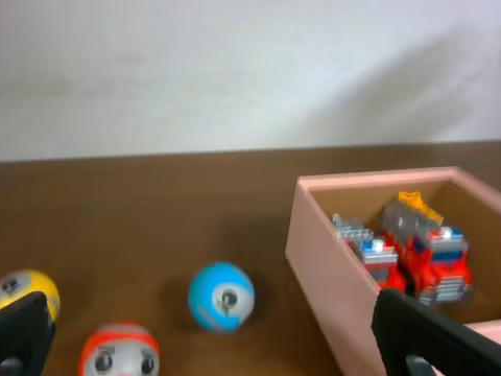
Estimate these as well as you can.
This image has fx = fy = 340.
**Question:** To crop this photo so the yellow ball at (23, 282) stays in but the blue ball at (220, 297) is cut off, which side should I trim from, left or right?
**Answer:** right

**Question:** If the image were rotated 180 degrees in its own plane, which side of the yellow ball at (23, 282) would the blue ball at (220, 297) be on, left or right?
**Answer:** left

